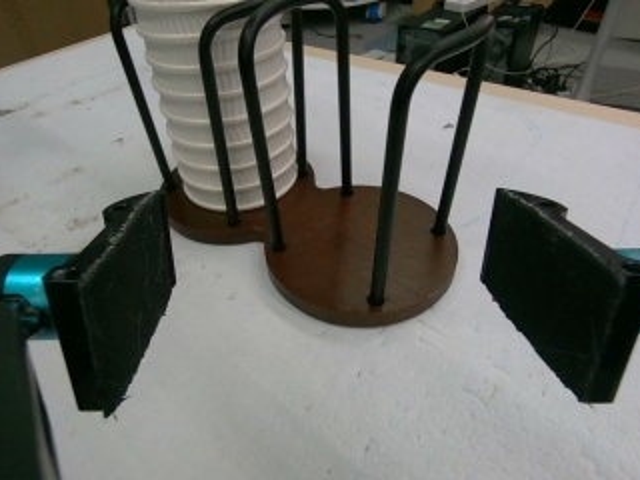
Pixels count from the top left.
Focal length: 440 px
- Pixel x=535, y=53 from pixel x=631, y=233, distance? I need it in centimeters. Number only.
= 220.4
- Could you check if pixel x=163, y=261 is closer to the camera than 20 cm? Answer yes or no.
= Yes
- Which of pixel x=611, y=121 and pixel x=535, y=53 is at the front, depth-wise?
= pixel x=611, y=121
